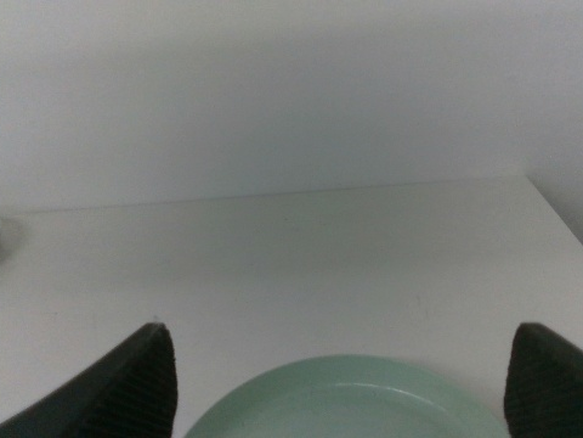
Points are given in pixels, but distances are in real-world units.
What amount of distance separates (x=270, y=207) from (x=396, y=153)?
0.519 ft

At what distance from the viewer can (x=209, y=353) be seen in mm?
407

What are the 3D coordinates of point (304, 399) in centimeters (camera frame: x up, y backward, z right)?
(-11.5, -35.0, 0.8)

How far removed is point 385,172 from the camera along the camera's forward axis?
25.24 inches

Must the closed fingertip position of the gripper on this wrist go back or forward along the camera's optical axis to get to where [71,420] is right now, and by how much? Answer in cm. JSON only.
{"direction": "back", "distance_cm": 4.0}

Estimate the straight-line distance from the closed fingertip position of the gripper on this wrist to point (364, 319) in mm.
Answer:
315

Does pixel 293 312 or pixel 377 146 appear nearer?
pixel 293 312

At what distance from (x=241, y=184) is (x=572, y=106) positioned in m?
0.381

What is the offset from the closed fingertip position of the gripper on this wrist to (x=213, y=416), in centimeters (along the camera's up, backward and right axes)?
(-8.5, -21.0, -5.7)

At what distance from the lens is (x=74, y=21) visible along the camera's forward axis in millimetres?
582

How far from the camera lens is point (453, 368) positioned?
0.367 m

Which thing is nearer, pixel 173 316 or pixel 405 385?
pixel 405 385

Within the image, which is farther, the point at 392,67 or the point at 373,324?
the point at 392,67

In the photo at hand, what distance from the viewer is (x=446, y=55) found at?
0.580 meters

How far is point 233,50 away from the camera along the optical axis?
588 mm

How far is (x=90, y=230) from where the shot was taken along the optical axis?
24.48 inches

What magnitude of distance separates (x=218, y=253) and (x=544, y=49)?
400mm

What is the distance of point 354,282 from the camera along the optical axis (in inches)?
18.65

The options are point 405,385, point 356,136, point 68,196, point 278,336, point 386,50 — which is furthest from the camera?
point 68,196

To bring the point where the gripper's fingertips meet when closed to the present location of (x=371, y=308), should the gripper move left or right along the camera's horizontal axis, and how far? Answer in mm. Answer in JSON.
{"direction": "right", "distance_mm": 54}

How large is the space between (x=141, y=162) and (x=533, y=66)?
44.8 centimetres

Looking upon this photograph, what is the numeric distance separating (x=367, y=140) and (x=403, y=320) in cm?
26.5

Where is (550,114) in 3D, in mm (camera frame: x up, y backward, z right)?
(115, -603, 286)

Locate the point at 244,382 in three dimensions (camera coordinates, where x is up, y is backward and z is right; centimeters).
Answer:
(-10.3, -34.8, -3.0)

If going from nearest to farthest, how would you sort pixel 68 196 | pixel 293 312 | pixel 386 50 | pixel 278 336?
pixel 278 336, pixel 293 312, pixel 386 50, pixel 68 196

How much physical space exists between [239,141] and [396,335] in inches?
12.50

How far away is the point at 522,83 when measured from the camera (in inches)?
23.20
